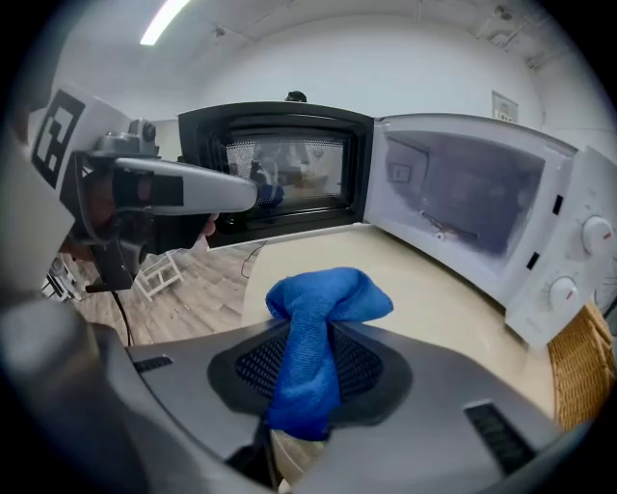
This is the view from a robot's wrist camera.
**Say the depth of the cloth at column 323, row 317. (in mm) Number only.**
97

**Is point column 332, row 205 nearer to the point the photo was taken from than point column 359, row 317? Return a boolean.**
false

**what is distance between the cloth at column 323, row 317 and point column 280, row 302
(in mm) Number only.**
39

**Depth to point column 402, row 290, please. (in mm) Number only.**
181

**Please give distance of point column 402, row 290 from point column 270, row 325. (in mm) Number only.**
181

